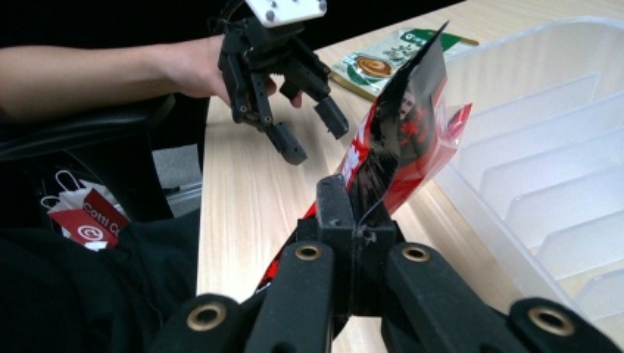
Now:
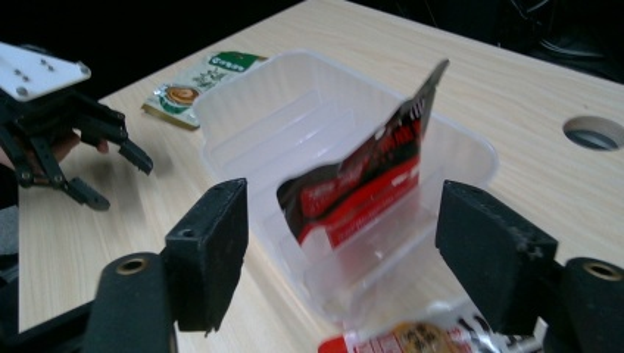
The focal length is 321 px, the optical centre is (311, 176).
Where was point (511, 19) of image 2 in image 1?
out of view
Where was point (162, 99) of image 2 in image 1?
[350, 67]
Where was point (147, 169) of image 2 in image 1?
[340, 133]
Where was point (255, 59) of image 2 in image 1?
[458, 39]
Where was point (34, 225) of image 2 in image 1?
[216, 166]
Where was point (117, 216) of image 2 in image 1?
[297, 177]
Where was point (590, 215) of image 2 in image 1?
out of view
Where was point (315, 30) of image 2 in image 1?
[539, 15]
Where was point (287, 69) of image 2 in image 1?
[554, 44]
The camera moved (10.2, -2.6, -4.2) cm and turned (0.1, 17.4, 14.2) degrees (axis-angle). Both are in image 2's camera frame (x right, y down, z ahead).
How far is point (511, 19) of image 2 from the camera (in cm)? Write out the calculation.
In image 1: out of view, so can't triangulate
Depth ~ 127.9 cm
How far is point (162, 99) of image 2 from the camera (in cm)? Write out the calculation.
In image 1: (350, 67)
Lens distortion: small
With the camera's turn undone = (350, 67) rotated by (-0.1, -17.4, -14.2) degrees = (224, 71)
Disparity in x = 224 - 162 = 62 px
Pixels from centre = 224 - 311 = -87 px
Depth = (focal length * move right - pixels from centre * move ahead) / disparity = (321 * 10.2 - (-87) * (-4.2)) / 62 = (3274.2 - 365.4) / 62 = 2908.8 / 62 = 46.9 cm
